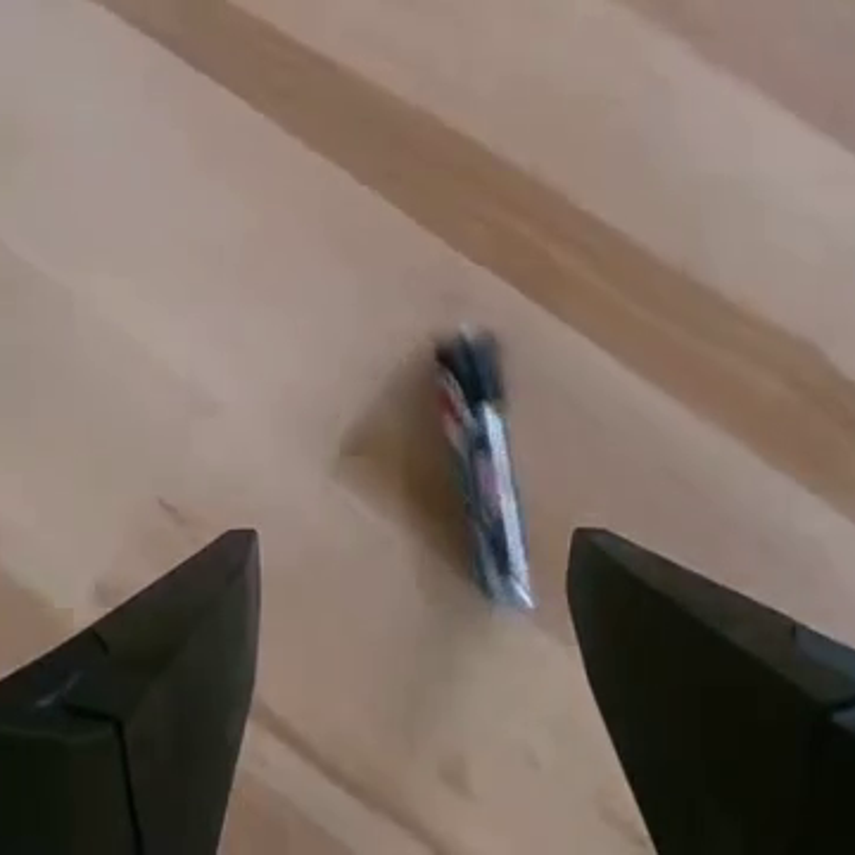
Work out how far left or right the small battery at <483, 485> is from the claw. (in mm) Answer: right by 11 millimeters
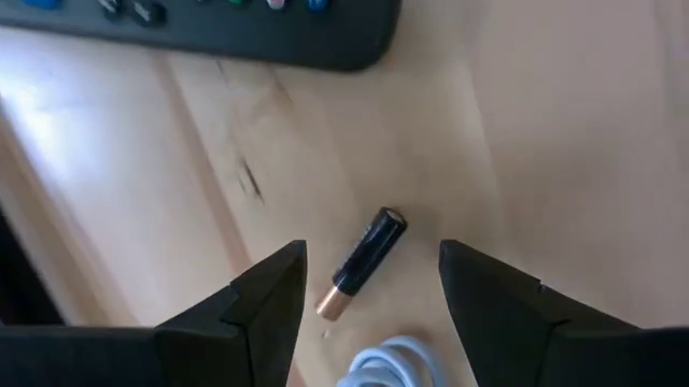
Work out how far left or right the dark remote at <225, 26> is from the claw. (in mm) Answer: left by 44 millimeters
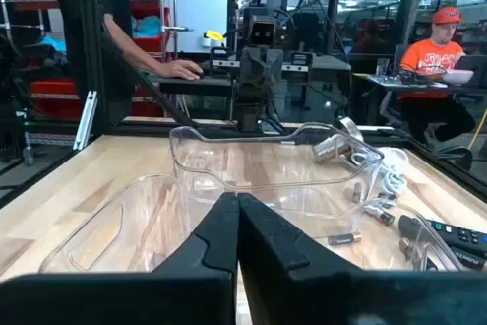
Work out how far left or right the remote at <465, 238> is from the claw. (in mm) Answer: right by 291 millimeters
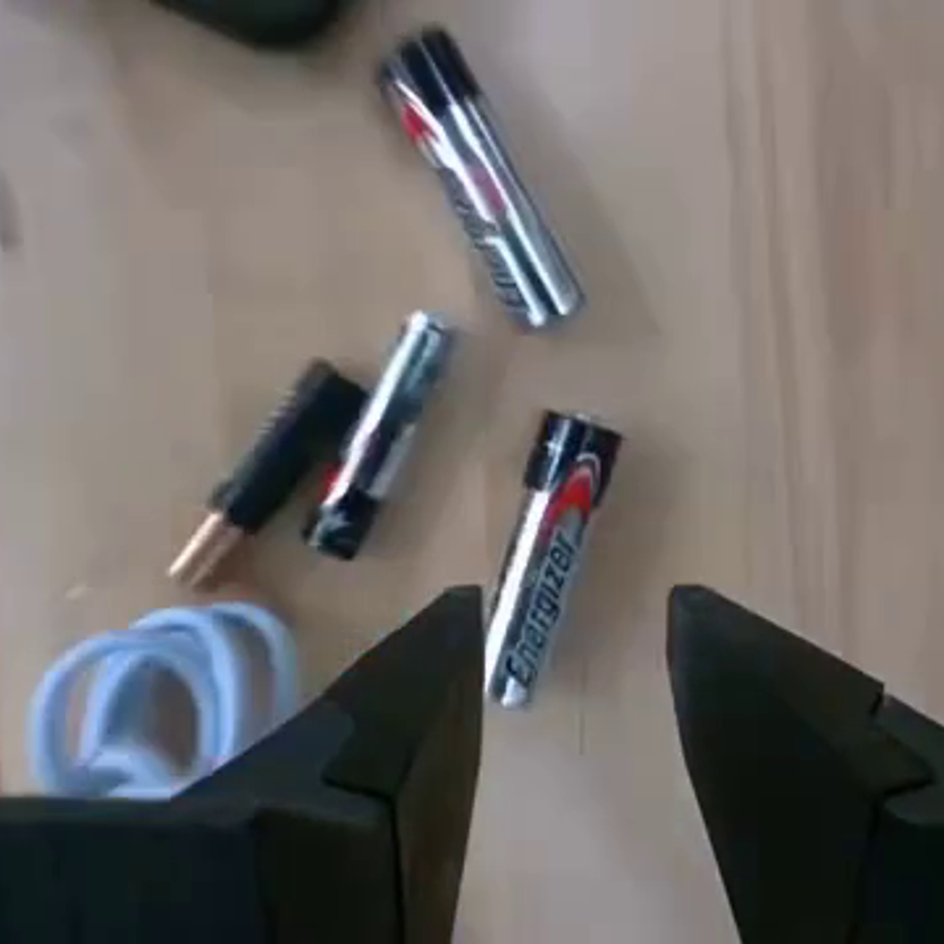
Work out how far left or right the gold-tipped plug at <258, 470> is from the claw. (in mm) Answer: left by 52 millimeters
